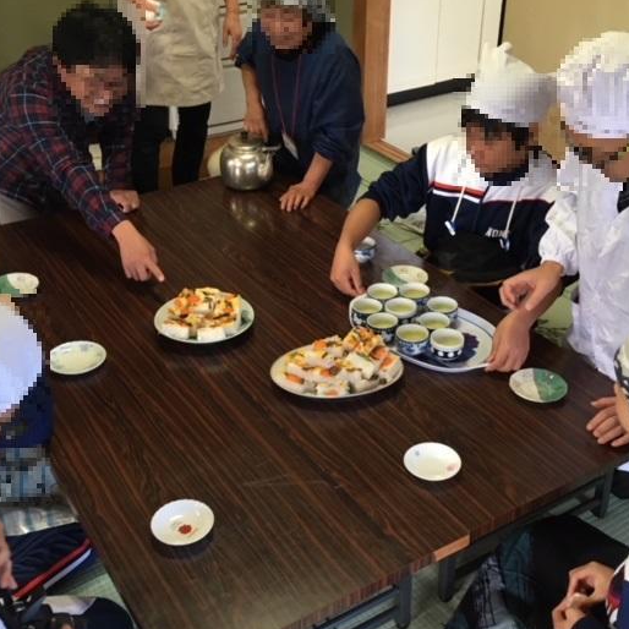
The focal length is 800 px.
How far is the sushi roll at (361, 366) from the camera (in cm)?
153.1
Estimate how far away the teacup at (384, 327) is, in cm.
166.6
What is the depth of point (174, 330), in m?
1.671
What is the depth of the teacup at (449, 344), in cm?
161.7
